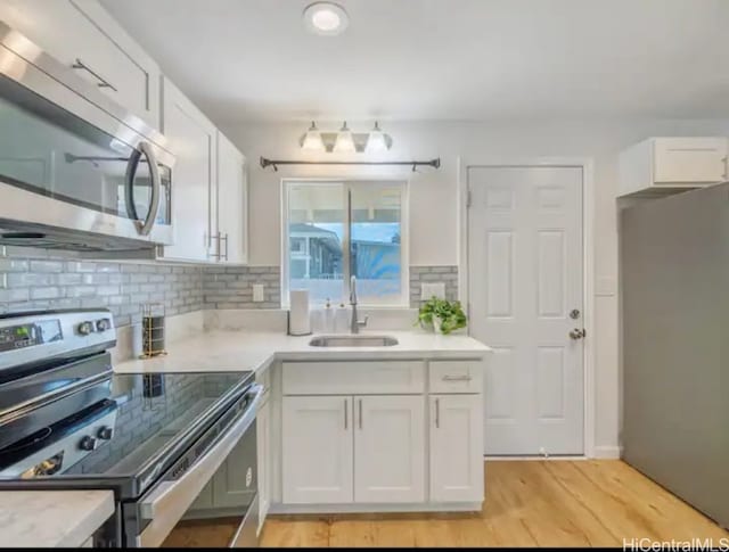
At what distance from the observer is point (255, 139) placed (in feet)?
9.74

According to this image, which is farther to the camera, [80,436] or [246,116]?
[246,116]

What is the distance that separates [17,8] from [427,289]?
7.87ft

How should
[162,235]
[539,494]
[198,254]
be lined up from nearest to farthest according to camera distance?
1. [162,235]
2. [198,254]
3. [539,494]

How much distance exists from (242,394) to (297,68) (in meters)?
1.55

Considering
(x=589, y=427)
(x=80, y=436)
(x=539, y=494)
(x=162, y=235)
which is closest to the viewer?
(x=80, y=436)

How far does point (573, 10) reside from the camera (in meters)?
1.71

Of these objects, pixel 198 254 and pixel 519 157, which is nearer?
pixel 198 254

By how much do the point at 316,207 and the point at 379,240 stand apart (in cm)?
49

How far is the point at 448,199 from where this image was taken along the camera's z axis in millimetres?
2979

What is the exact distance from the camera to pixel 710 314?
2.21 m

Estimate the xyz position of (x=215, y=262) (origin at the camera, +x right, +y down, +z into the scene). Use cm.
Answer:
(-76, -7, 230)

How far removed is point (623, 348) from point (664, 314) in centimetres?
48

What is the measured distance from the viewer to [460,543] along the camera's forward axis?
2020mm

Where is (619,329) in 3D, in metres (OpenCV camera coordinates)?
(1.68, 0.35, 2.97)

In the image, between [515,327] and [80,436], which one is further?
[515,327]

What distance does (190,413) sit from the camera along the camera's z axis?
126 cm

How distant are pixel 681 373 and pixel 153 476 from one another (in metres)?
2.59

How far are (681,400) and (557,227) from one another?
1.22 metres

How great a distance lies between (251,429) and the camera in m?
1.67

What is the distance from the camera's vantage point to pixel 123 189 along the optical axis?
4.05 ft

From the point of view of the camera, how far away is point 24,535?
26.4 inches

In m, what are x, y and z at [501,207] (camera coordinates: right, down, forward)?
(0.91, -0.45, 2.99)
